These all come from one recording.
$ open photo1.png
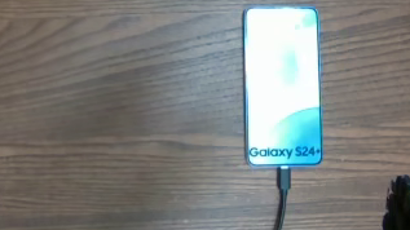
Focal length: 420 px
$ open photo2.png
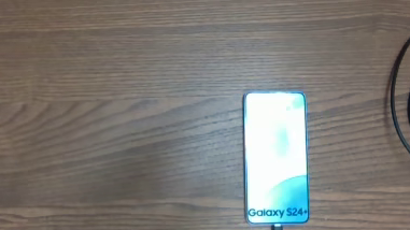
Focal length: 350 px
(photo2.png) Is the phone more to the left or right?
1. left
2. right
2
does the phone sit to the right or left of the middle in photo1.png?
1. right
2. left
1
